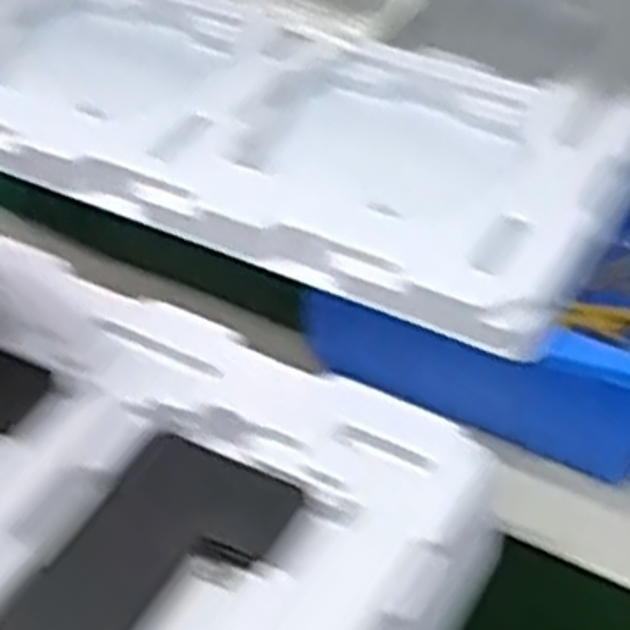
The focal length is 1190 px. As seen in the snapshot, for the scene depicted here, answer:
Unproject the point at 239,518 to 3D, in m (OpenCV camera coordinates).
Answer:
(-0.022, 0.059, 0.347)

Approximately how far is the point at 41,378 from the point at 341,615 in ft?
0.422

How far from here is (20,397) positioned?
0.378 meters

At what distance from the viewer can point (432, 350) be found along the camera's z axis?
42.6 centimetres

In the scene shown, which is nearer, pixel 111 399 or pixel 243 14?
pixel 111 399

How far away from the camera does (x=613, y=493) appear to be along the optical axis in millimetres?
393

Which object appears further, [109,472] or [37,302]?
[37,302]

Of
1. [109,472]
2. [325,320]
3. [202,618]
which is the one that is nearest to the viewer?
[202,618]

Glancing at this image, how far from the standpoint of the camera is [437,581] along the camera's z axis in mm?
327

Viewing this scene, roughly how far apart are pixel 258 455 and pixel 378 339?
0.280 ft

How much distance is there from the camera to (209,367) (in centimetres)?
38.1

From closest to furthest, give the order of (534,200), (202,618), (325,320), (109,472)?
(202,618) → (109,472) → (534,200) → (325,320)

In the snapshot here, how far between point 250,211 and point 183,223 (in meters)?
0.024

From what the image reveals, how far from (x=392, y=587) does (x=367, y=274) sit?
0.318 feet

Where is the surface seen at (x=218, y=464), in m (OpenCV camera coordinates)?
(-0.029, 0.045, 0.358)

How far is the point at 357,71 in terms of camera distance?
0.449 meters

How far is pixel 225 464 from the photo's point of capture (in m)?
0.359

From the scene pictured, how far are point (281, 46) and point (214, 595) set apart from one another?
0.721ft

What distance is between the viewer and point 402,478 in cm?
34.6

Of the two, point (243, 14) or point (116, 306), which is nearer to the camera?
point (116, 306)

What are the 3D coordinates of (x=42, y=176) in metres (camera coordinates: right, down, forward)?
(-0.095, -0.048, 0.415)

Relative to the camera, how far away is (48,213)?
18.82 inches

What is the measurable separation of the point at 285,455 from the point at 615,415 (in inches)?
4.68
